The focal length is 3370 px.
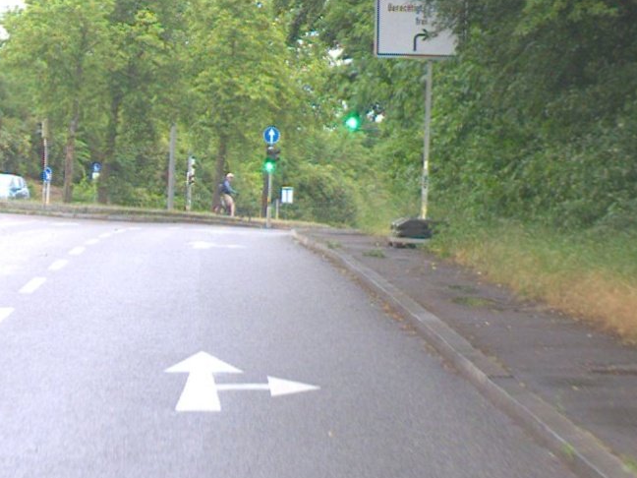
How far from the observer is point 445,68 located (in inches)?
2099

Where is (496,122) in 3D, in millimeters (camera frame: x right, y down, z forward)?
(2307, -1493, 43703)

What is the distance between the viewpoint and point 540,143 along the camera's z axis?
40.6 metres

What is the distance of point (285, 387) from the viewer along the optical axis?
770 inches

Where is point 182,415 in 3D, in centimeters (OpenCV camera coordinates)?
(-72, 93, 1791)

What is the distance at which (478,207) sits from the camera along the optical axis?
47.1 metres

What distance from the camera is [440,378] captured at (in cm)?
2076

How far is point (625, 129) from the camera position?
37.2 meters

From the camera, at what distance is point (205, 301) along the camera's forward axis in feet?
95.0

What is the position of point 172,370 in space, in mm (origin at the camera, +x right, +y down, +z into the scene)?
(-893, 803, 20679)

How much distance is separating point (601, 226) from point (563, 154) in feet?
22.0

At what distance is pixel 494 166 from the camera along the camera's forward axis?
4548 centimetres

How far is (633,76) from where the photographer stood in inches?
1393

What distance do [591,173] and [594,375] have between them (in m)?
15.2
